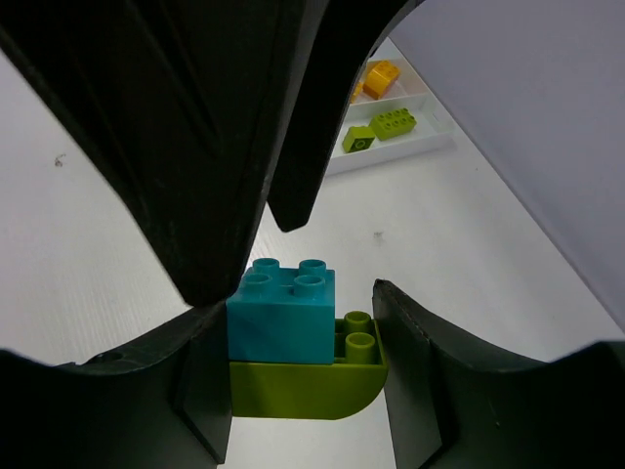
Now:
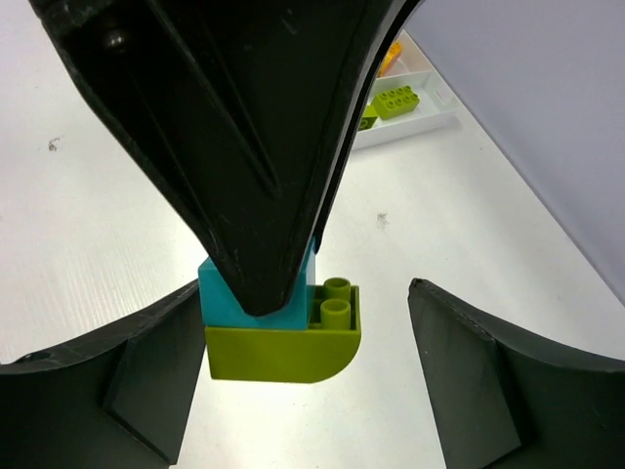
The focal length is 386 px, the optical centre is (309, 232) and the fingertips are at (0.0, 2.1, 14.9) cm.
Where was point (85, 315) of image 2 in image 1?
[84, 327]
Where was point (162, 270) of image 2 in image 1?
[160, 283]
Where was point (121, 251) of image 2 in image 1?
[119, 265]
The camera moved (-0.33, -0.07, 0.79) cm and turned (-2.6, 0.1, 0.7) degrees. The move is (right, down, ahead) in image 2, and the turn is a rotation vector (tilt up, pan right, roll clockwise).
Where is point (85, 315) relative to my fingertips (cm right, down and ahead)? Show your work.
Match in image 1: (84, 327)
Lens distortion: small
Without the rotation = (84, 327) rotated by (2.6, -0.1, -0.7) degrees = (86, 311)
Parallax in y = 311 - 315 = -4 px, too small to triangulate
Depth: about 31.8 cm
Right of the camera: about -18.7 cm
Down from the camera: about 6.8 cm
From the fingertips = (right, down, depth) - fingertips = (-18.7, 6.8, 31.8) - (0.0, 2.1, 14.9) = (-18.7, 4.7, 16.9) cm
Between the fingers? no
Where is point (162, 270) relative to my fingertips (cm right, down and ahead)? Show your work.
Match in image 1: (160, 283)
Lens distortion: small
Without the rotation = (160, 283) rotated by (2.6, -0.1, -0.7) degrees = (161, 267)
Parallax in y = 267 - 270 = -3 px, too small to triangulate
Depth: about 35.3 cm
Right of the camera = (x - centre x) * depth / focal length = (162 - 309) * 35.3 / 386 = -13.4 cm
Down from the camera = (y - centre y) * depth / focal length = (270 - 232) * 35.3 / 386 = 3.5 cm
From the fingertips = (right, down, depth) - fingertips = (-13.4, 3.5, 35.3) - (0.0, 2.1, 14.9) = (-13.4, 1.4, 20.4) cm
Between the fingers? no
